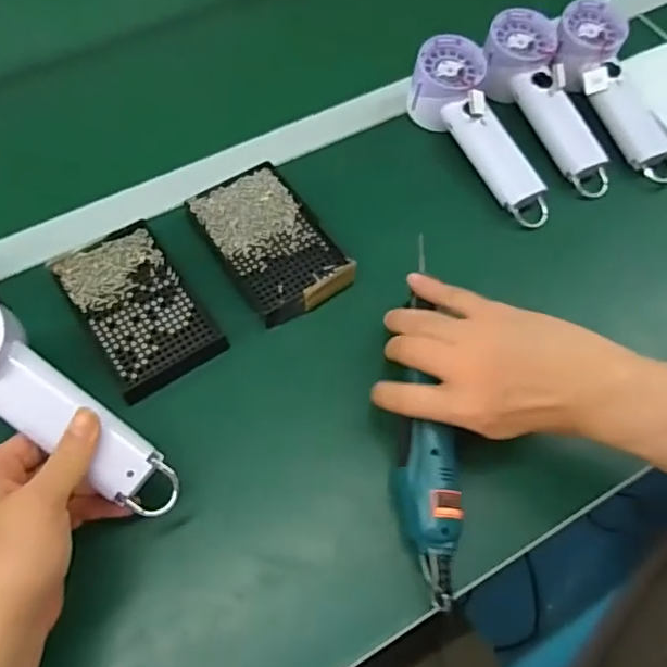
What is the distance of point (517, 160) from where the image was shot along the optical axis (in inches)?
22.31

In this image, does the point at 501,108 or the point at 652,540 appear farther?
the point at 652,540

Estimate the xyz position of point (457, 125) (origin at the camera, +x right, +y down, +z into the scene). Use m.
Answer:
(0.117, -0.196, 0.583)

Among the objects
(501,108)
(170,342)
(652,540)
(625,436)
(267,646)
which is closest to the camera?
(625,436)

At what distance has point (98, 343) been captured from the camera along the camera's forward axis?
47.1 centimetres

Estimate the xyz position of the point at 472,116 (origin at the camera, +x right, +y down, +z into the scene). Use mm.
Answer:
(128, -201, 574)

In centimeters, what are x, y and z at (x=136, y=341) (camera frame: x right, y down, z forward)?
(-15.5, 0.7, 48.3)

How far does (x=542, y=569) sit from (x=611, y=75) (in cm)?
89.9

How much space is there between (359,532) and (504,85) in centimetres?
44.8

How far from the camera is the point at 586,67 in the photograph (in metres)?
0.61

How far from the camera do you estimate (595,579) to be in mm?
1127

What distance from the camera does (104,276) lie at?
50.7cm

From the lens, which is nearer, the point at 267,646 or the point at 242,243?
the point at 267,646

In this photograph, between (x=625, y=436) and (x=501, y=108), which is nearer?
(x=625, y=436)

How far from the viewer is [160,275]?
0.51 meters

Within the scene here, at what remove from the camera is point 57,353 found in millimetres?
442

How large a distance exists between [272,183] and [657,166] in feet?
1.21

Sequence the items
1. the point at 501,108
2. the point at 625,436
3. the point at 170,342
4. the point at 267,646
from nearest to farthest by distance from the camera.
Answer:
the point at 625,436 < the point at 267,646 < the point at 170,342 < the point at 501,108

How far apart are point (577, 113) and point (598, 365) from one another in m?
0.32

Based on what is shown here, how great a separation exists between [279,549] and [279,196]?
297 mm

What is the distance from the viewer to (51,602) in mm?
341

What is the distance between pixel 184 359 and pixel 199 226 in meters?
0.13

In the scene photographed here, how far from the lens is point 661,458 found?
382 mm
